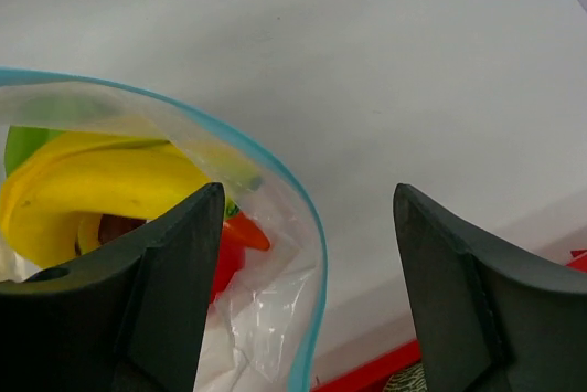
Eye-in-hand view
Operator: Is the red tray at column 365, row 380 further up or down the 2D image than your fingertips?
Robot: Down.
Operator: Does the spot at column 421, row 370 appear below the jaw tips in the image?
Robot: Yes.
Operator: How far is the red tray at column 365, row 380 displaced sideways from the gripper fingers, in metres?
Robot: 0.04 metres to the right.
